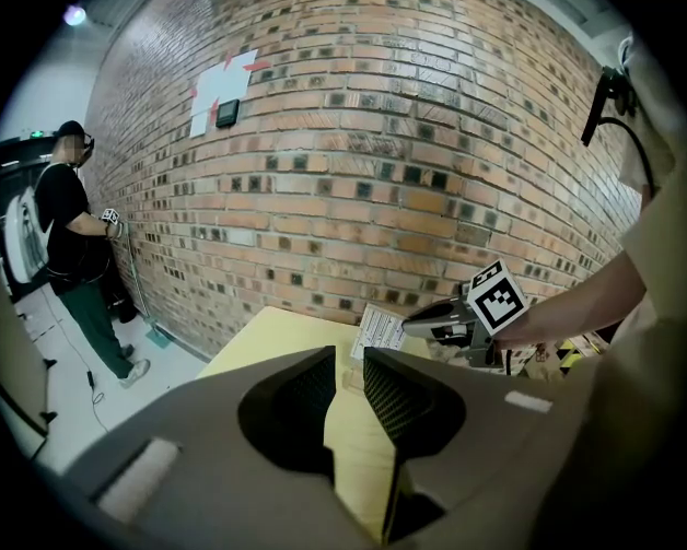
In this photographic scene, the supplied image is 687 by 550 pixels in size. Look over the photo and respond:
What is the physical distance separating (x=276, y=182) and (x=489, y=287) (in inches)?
21.26

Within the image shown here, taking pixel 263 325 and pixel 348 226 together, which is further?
pixel 263 325

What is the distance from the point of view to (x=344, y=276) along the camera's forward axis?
0.511 metres

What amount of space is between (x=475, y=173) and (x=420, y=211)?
194mm

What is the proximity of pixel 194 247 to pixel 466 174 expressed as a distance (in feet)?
3.326

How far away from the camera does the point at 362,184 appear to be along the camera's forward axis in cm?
39.5

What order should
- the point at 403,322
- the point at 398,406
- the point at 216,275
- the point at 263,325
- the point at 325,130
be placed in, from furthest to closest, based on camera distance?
the point at 216,275, the point at 263,325, the point at 325,130, the point at 403,322, the point at 398,406

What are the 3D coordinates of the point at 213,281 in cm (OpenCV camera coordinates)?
(-56.9, 3.2, 61.8)

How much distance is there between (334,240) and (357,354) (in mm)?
311

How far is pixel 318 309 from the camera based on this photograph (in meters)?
0.580

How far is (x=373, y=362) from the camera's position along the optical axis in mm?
92

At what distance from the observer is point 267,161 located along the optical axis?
39.8 centimetres

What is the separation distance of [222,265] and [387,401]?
718 mm

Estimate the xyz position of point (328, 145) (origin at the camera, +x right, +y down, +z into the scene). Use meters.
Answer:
(-0.040, -0.339, 0.364)

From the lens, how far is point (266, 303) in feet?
2.002

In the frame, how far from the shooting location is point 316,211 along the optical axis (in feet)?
1.453

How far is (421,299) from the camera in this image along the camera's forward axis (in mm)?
502

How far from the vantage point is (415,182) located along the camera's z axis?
0.370 meters

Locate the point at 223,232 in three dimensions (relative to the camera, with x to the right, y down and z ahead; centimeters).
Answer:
(-43.7, -15.3, 51.5)

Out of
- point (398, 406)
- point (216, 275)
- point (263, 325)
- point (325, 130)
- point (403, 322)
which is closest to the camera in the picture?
point (398, 406)

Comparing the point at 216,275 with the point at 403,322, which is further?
the point at 216,275

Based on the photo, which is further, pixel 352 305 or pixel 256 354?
pixel 352 305

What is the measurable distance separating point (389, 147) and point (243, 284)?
2.218 feet
